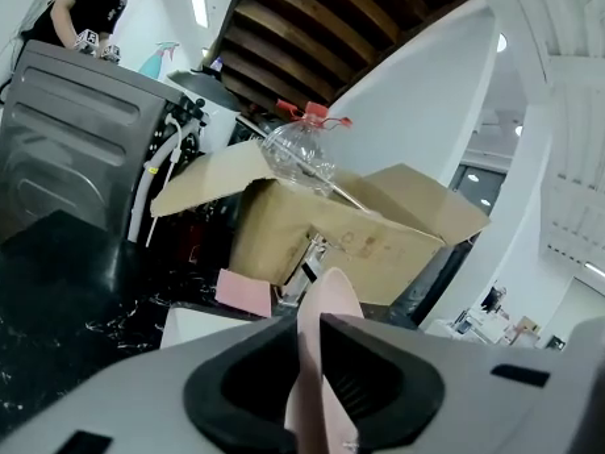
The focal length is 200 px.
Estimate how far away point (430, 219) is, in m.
0.646
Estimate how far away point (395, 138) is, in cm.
114.0
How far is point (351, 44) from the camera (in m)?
1.285
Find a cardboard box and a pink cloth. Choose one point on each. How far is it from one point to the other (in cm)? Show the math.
Cardboard box: at (380, 249), depth ~ 47.7 cm
Pink cloth: at (237, 291), depth ~ 35.0 cm
Gap across the image ~ 32.4 cm
Depth gap = 47.7 - 35.0 = 12.7 cm
Straight-line distance = sqrt(gap across the image**2 + depth gap**2) = sqrt(32.4**2 + 12.7**2) = 34.8 cm
